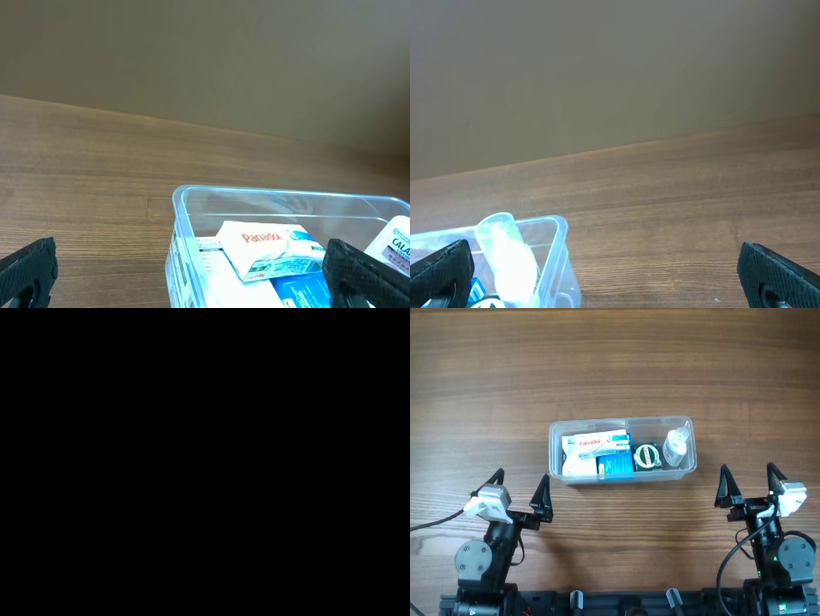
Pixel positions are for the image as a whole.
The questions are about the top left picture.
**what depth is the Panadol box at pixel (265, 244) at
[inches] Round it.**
Roughly 10 inches from the viewpoint.

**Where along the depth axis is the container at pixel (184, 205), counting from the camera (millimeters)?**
Roughly 240 millimeters.

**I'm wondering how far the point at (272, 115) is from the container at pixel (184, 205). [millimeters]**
Looks like 502 millimeters.

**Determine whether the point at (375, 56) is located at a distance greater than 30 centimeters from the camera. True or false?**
true

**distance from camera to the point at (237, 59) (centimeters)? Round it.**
Around 59 centimeters.

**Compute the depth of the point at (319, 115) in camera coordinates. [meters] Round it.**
Approximately 0.72 meters.

